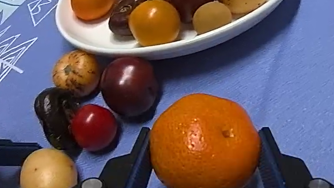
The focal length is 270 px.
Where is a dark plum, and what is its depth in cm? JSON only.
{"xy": [128, 85], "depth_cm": 16.2}
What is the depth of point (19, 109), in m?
0.21
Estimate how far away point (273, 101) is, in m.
0.17
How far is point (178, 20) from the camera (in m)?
0.20
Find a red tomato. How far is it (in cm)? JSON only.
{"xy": [93, 127], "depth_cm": 15.4}
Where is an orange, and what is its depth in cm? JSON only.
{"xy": [204, 146], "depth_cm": 9.7}
